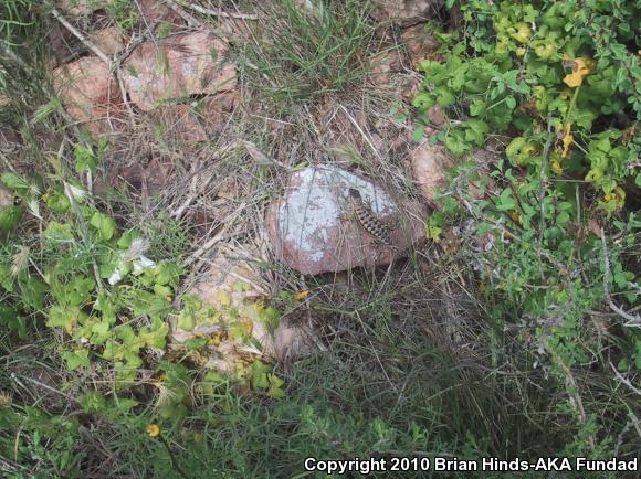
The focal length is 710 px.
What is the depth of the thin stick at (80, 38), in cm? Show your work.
Endpoints: (51, 10), (113, 65)
Actual span ≈ 35.7 cm
Span in the image = √((113 − 51)² + (65 − 10)²) = 83 px
Depth = focal length × actual span / span in the image = 710 × 35.7 / 83 = 305.4 cm
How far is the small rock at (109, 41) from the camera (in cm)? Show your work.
Endpoints: (95, 30), (119, 53)
Actual span ≈ 14.1 cm
Span in the image = √((119 − 95)² + (53 − 30)²) = 33 px
Depth = focal length × actual span / span in the image = 710 × 14.1 / 33 = 303.4 cm
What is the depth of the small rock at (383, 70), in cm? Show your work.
Endpoints: (385, 51), (385, 84)
Actual span ≈ 14.0 cm
Span in the image = 84 − 51 = 33 px
Depth = focal length × actual span / span in the image = 710 × 14.0 / 33 = 301.2 cm
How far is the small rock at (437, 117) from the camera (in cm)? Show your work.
Endpoints: (429, 107), (444, 125)
Actual span ≈ 9.7 cm
Span in the image = √((444 − 429)² + (125 − 107)²) = 23 px
Depth = focal length × actual span / span in the image = 710 × 9.7 / 23 = 299.4 cm
